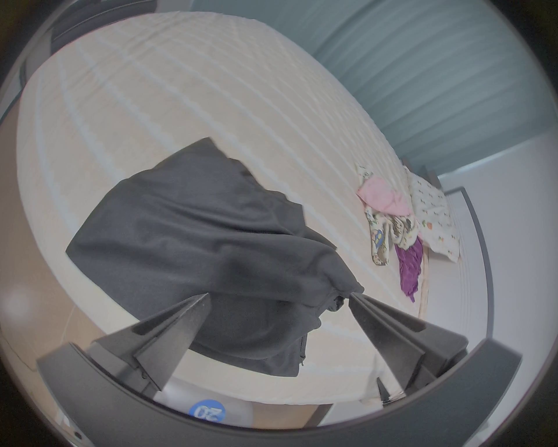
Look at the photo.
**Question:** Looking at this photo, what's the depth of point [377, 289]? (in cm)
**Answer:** Approximately 33.1 centimeters

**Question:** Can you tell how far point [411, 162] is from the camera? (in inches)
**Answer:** Approximately 45.8 inches

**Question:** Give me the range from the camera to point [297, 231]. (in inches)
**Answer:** Approximately 8.3 inches

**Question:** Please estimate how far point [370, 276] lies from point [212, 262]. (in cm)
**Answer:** Approximately 35.4 centimeters

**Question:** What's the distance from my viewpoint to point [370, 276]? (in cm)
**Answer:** Approximately 32.3 centimeters

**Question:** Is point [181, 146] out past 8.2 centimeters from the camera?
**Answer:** Yep

